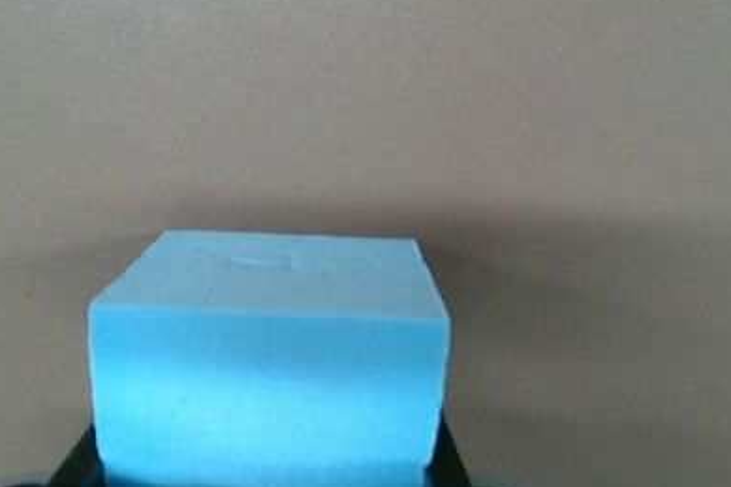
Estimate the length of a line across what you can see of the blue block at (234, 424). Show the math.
Physical size ≈ 5.9 cm
Edge pixels: (96, 424), (436, 424)
Apparent size = 436 − 96 = 340 px
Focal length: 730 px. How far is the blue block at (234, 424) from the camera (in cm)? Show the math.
Depth = focal length × physical size / apparent size = 730 × 5.9 / 340 = 12.7 cm
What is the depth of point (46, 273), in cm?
18.3
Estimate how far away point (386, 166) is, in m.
0.179
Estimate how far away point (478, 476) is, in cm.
18.8
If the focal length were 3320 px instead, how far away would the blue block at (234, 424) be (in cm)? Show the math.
Depth = focal length × physical size / apparent size = 3320 × 5.9 / 340 = 57.6 cm
